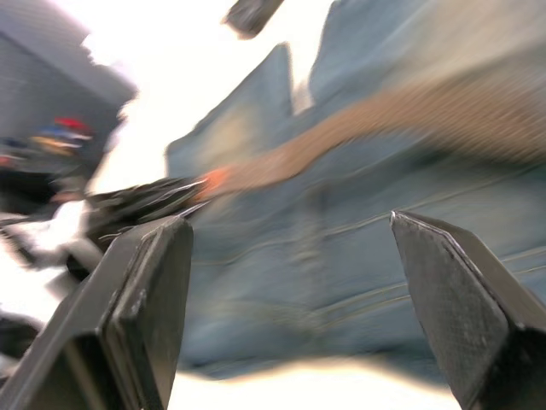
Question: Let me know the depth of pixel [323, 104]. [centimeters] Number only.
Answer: 30.5

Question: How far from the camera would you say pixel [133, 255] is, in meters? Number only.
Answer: 0.069

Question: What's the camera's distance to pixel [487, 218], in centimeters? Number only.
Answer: 16.4

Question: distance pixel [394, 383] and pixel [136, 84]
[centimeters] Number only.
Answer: 80.3

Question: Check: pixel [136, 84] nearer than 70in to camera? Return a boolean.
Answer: True

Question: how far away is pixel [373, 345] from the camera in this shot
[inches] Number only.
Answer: 6.9

